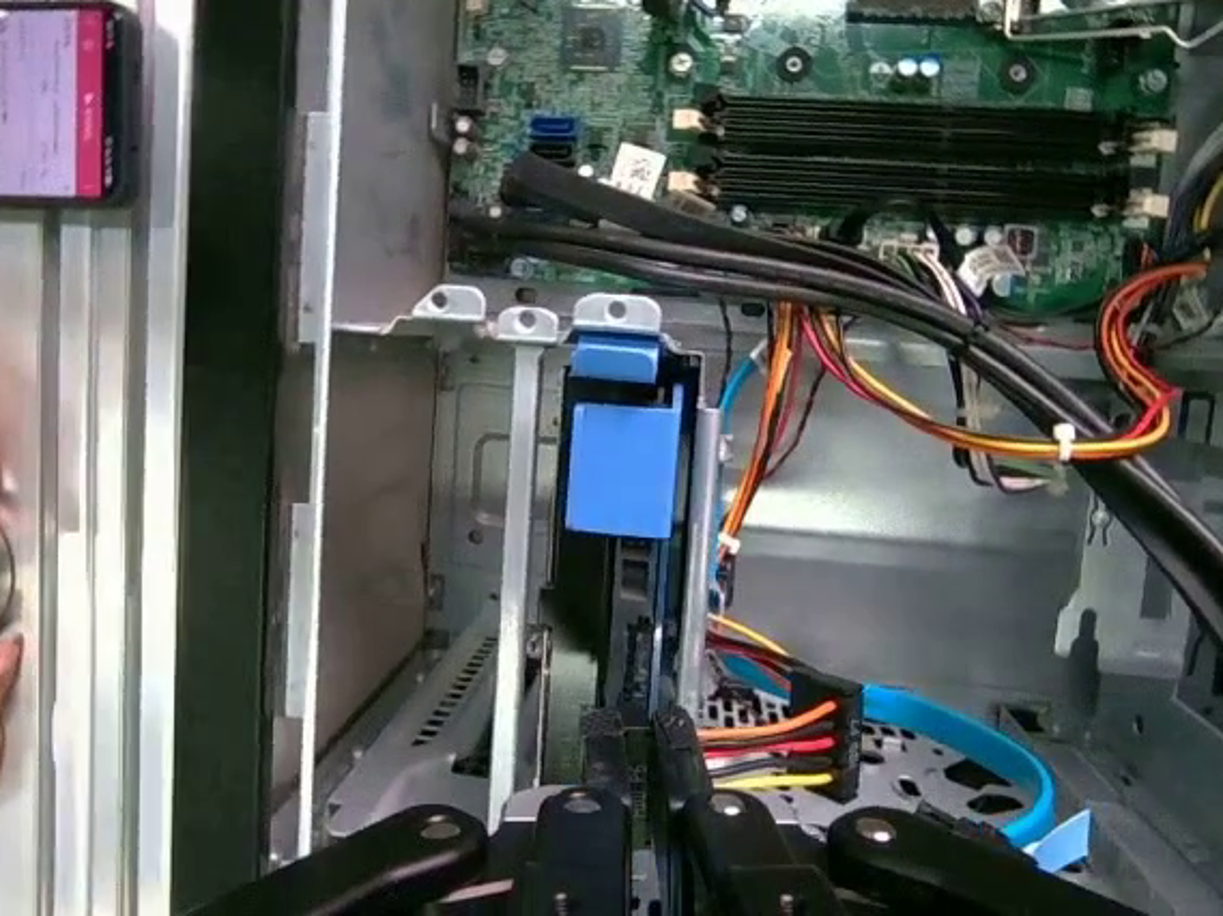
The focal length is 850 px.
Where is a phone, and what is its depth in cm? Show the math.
Pixel: (20, 104)
Endpoints: (20, 3), (20, 205)
Size in pixels = 205 - 3 = 202 px
Real size ≈ 7.9 cm
Depth = focal length · real size / size in pixels = 850 · 7.9 / 202 = 33.2 cm
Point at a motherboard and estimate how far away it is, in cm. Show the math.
Pixel: (774, 56)
Endpoints: (460, 61), (1172, 104)
Size in pixels = √((1172 - 460)² + (104 - 61)²) = 713 px
Real size ≈ 24.5 cm
Depth = focal length · real size / size in pixels = 850 · 24.5 / 713 = 29.2 cm
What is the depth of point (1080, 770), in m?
0.282
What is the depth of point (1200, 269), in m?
0.251
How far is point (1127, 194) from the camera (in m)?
0.276
